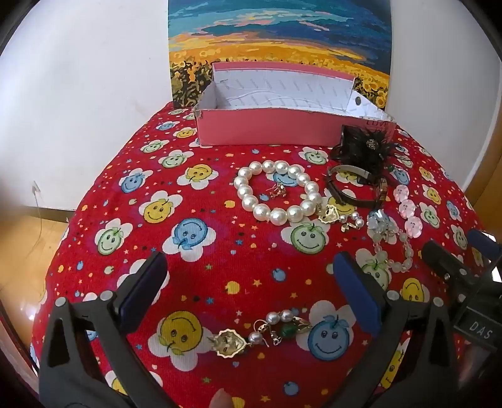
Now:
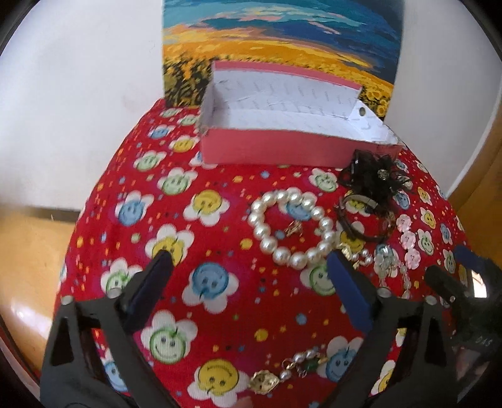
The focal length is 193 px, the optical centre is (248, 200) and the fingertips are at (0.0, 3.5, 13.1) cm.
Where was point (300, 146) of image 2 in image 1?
[290, 125]
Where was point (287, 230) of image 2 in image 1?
[272, 193]
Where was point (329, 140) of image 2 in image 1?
[316, 117]
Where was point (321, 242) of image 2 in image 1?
[304, 202]
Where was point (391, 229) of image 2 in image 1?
[384, 195]
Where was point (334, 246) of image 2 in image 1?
[320, 207]
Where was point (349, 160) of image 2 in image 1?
[340, 137]
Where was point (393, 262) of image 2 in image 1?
[389, 227]
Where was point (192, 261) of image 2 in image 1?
[177, 217]
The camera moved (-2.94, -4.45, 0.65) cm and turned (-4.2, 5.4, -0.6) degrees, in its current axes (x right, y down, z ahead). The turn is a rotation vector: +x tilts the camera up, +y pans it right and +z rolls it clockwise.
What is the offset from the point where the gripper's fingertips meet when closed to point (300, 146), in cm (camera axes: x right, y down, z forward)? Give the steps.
In image 1: (290, 125)
Lens distortion: too large to triangulate
Depth by eye ≈ 19.6 cm
Right of the camera ≈ 5.7 cm
Down from the camera ≈ -5.8 cm
Offset = (right, down, depth) − fingertips = (5.7, -5.8, 19.6) − (0.0, 3.5, 13.1) = (5.7, -9.3, 6.5) cm
Between the fingers? no
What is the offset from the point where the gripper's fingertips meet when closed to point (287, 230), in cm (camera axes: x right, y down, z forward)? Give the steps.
In image 1: (272, 193)
Lens distortion: small
Without the rotation = (272, 193) rotated by (4.2, -5.4, 0.6) degrees = (254, 179)
Disparity in y = 179 − 230 = -51 px
Pixels from centre = 179 − 200 = -21 px
Depth = (focal length × move down − pixels from centre × move ahead) ÷ disparity = (193 × (-4.45) − (-21) × 0.65) ÷ (-51) = (-858.85 − (-13.65)) ÷ (-51) = -845.2 ÷ (-51) = 16.6 cm
Right of the camera = (x − centre x) × depth ÷ focal length = (287 − 248) × 16.6 ÷ 193 = 3.4 cm
Down from the camera = (y − centre y) × depth ÷ focal length = (230 − 200) × 16.6 ÷ 193 = 2.6 cm
Offset = (right, down, depth) − fingertips = (3.4, 2.6, 16.6) − (0.0, 3.5, 13.1) = (3.4, -0.9, 3.5) cm
Between the fingers? no
